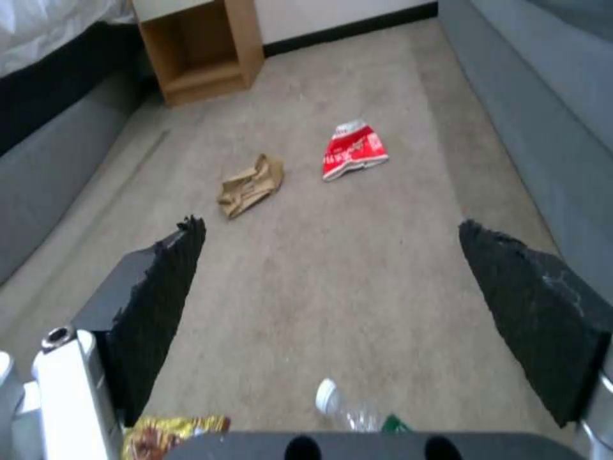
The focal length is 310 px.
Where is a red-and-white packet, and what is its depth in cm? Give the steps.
Pixel: (356, 147)
Endpoints: (324, 156), (379, 137)
Apparent span = √((379 - 324)² + (156 - 137)²) = 58 px
True span ≈ 14.6 cm
Depth = focal length · true span / apparent span = 310 · 14.6 / 58 = 78.0 cm
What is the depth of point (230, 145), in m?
1.02
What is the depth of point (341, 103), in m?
1.03
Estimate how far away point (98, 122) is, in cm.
117.6
